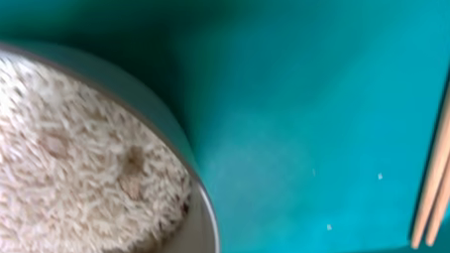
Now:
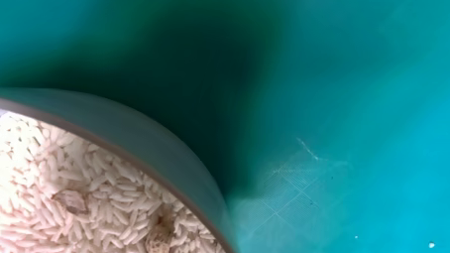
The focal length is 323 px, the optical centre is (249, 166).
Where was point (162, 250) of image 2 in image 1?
[139, 187]
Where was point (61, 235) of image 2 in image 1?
[47, 177]
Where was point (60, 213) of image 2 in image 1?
[45, 157]
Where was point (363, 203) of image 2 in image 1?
[314, 141]
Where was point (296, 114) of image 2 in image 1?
[247, 62]
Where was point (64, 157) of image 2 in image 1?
[45, 107]
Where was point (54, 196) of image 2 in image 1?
[39, 142]
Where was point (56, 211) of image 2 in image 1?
[41, 155]
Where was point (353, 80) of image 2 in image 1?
[293, 28]
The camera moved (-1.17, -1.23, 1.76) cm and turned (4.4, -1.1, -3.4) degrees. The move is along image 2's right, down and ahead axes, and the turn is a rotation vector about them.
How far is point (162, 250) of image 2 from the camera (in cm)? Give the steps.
Match in image 1: (139, 187)
Lens distortion: small
Corrected for the turn = (139, 187) rotated by (-4.4, 1.1, 3.4) degrees = (143, 205)
Parallax in y = 205 − 250 = -45 px
Pixels from centre = 205 − 166 = 39 px
Depth = (focal length × move down − pixels from centre × move ahead) / parallax = (323 × (-1.23) − 39 × 1.76) / (-45) = (-397.29 − 68.64) / (-45) = -465.93 / (-45) = 10.4 cm
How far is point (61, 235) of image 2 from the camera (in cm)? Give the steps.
Match in image 1: (47, 177)
Lens distortion: small
Corrected for the turn = (47, 177) rotated by (-4.4, 1.1, 3.4) degrees = (54, 190)
Parallax in y = 190 − 235 = -45 px
Pixels from centre = 190 − 166 = 24 px
Depth = (focal length × move down − pixels from centre × move ahead) / parallax = (323 × (-1.23) − 24 × 1.76) / (-45) = (-397.29 − 42.24) / (-45) = -439.53 / (-45) = 9.8 cm
